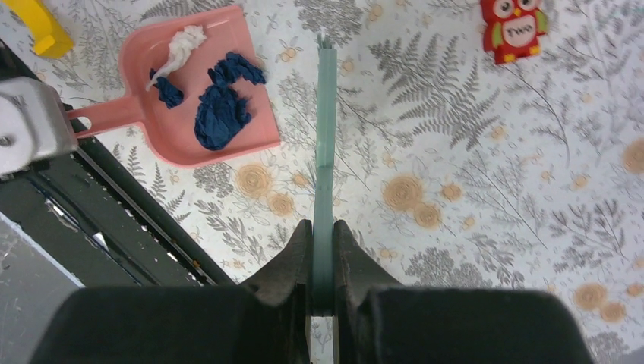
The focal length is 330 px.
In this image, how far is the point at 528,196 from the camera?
37.7cm

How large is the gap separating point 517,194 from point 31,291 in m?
0.62

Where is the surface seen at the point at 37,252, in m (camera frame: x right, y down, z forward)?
(-0.360, 0.084, 0.407)

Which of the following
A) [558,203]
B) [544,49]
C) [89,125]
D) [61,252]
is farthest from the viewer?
[61,252]

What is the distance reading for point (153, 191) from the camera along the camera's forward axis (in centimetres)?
38.4

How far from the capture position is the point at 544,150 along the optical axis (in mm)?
362

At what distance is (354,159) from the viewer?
0.37 metres

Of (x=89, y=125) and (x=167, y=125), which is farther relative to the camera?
(x=167, y=125)

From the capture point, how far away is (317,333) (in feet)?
1.42

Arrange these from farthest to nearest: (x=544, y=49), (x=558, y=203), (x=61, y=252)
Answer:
(x=61, y=252)
(x=558, y=203)
(x=544, y=49)

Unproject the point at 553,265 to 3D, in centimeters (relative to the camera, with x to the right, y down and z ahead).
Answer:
(28.1, 9.8, 40.0)

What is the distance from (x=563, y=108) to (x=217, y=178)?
1.273 ft

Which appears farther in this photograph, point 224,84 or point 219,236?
point 219,236

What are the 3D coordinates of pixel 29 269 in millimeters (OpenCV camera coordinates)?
(-377, 107, 414)

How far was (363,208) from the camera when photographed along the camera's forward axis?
0.39 meters

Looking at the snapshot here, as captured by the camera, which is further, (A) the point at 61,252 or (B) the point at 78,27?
(A) the point at 61,252

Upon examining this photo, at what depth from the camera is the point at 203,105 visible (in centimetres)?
33.5

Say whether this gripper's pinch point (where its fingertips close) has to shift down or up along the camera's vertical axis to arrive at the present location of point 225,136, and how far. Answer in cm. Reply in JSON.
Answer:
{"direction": "up", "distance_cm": 6.9}

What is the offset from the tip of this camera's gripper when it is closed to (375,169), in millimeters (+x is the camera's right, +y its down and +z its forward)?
(58, -37, 223)

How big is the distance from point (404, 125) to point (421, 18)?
0.352 feet

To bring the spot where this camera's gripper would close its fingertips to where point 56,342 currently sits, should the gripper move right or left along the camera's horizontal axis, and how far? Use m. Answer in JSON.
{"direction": "left", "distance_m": 0.026}

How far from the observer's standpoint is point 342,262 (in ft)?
0.31

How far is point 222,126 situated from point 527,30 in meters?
0.31

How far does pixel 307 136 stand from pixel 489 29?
0.694 ft

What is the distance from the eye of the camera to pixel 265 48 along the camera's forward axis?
33.9 cm

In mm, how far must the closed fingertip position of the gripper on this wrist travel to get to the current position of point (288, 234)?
254

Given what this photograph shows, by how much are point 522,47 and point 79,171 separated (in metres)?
0.50
